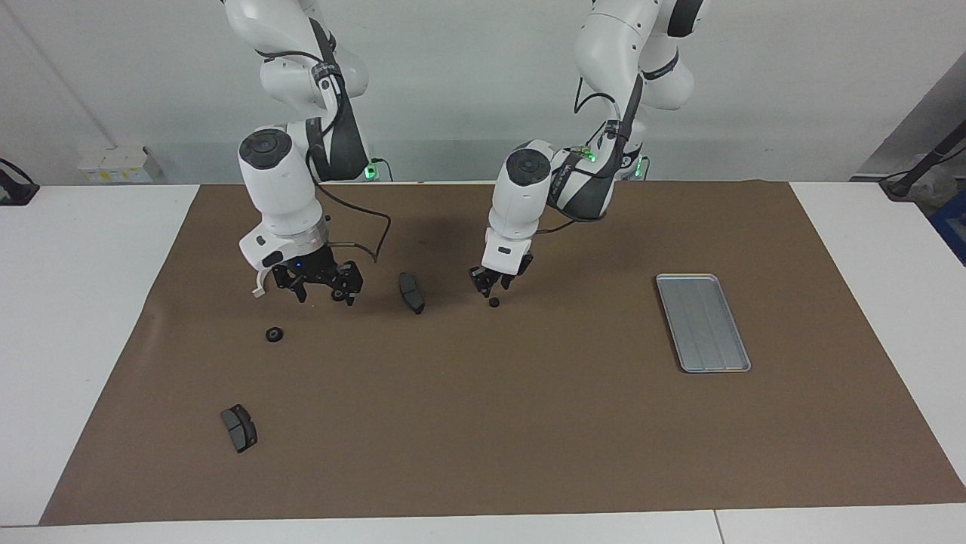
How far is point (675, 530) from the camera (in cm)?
77.1
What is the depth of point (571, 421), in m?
0.875
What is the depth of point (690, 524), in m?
0.775
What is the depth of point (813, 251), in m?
1.132
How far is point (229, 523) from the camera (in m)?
0.767
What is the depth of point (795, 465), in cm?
83.9
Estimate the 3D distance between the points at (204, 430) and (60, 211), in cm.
76.0
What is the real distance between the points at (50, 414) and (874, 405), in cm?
157.8
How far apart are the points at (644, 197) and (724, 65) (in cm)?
85.9
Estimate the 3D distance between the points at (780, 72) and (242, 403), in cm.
203.1
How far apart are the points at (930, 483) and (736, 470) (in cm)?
34.9
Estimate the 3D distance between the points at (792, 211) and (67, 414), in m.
1.668
